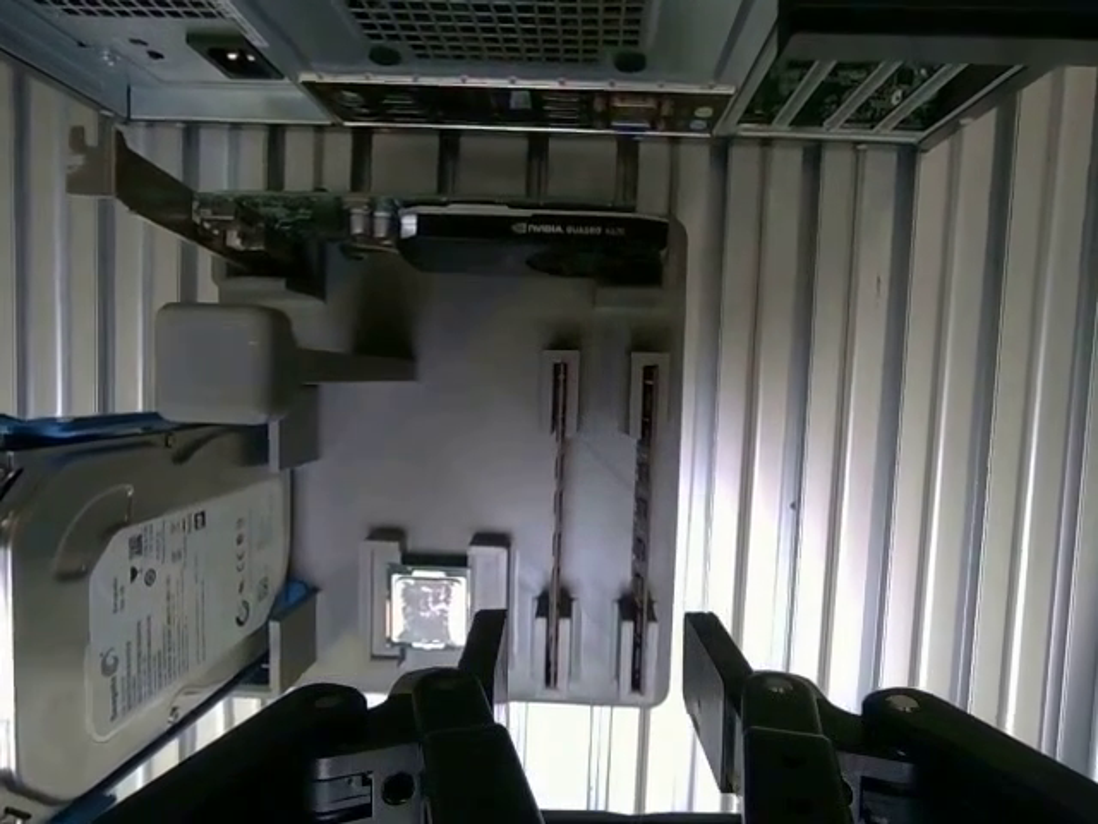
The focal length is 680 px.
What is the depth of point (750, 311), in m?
0.293
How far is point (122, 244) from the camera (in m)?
0.306
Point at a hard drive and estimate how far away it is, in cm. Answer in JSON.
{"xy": [146, 541], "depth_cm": 20.7}
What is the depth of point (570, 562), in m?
0.299
